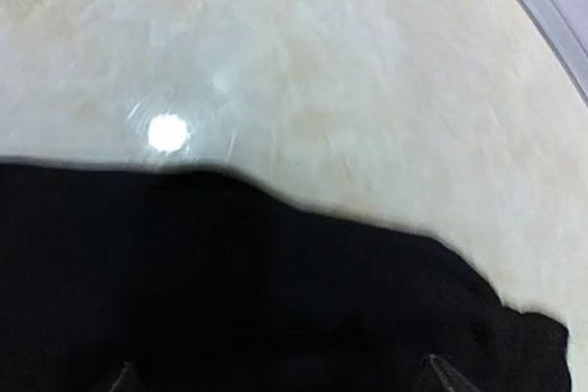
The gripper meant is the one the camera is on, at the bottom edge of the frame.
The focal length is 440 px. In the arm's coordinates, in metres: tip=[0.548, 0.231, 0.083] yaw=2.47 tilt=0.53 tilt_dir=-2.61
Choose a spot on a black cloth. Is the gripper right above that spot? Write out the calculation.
Black cloth: at (276, 327)
Spot straight below the gripper: (248, 325)
Error right in the image: about 0.009 m
Error up in the image: about -0.002 m
Image right, in the arm's axes = (cos(yaw), sin(yaw)) = (cos(2.47), sin(2.47)) = (-0.783, 0.622)
Image up, in the arm's axes = (-sin(yaw), cos(yaw)) = (-0.622, -0.783)
Move = error right * image right + error up * image up = 0.009 * (-0.783, 0.622) + (-0.002) * (-0.622, -0.783) = (-0.006, 0.007) m
New position = tip + move = (0.548, 0.231) + (-0.006, 0.007) = (0.542, 0.238) m
Distance to move = sqrt((-0.006)^2 + 0.007^2) = 0.009 m
Lined up (within 0.02 m)? 0.009 < 0.02, so yes
